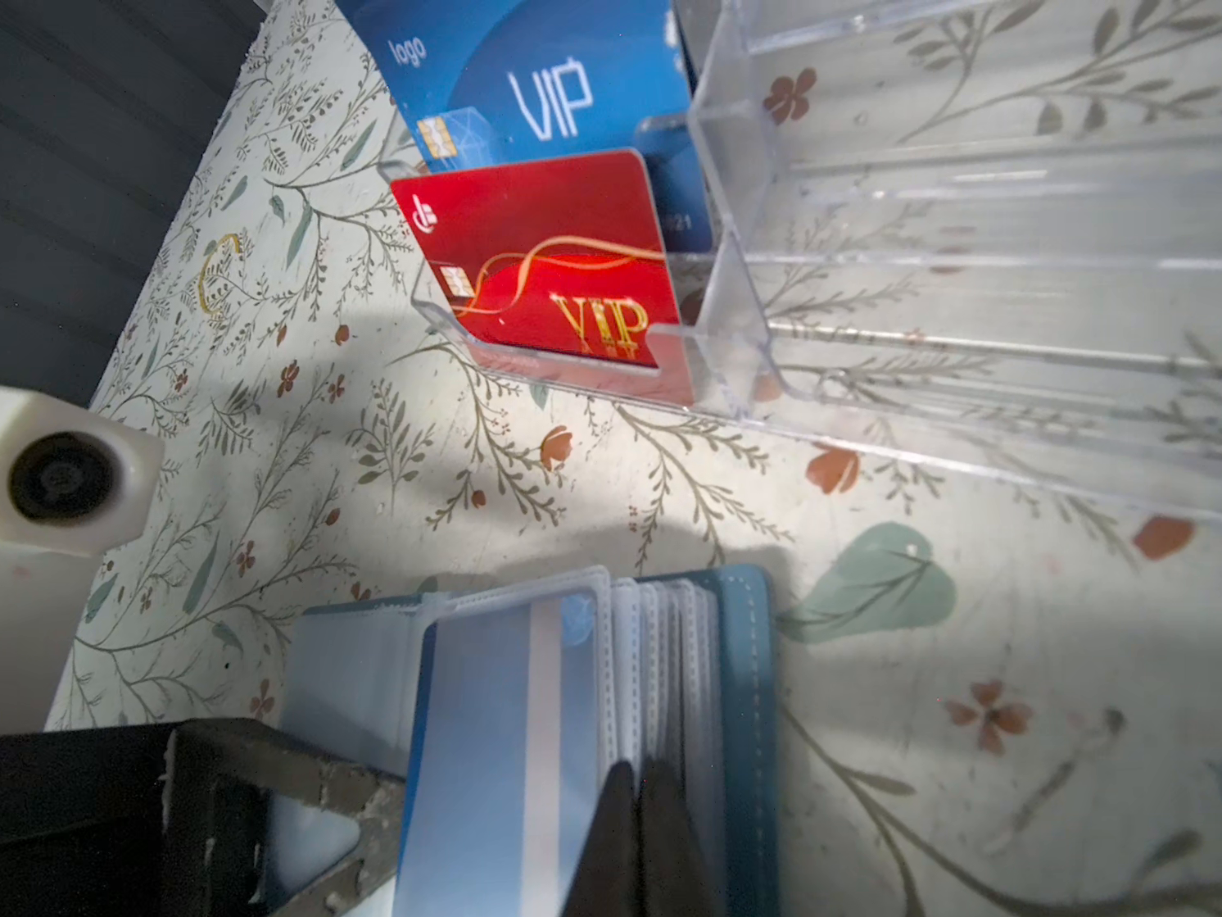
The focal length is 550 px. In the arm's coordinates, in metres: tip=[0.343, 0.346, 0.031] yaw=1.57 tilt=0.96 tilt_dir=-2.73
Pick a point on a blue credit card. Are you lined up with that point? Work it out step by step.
Blue credit card: pixel (500, 765)
Going straight down, the gripper lands at: (693, 781)
Gap right in the image ≈ -0.029 m
Gap up in the image ≈ 0.004 m
Image right, in the arm's axes = (cos(yaw), sin(yaw)) = (cos(1.57), sin(1.57)) = (0.001, 1.000)
Image up, in the arm's axes = (-sin(yaw), cos(yaw)) = (-1.000, 0.001)
Move = gap right × image right + gap up × image up = -0.029 × (0.001, 1.000) + 0.004 × (-1.000, 0.001) = (-0.004, -0.029) m
Goal = tip + move = (0.343, 0.346) + (-0.004, -0.029) = (0.339, 0.317) m
Length of the move = √((-0.004)² + (-0.029)²) = 0.029 m
Lined up (within 0.02 m)? 0.029 ≥ 0.02, so no
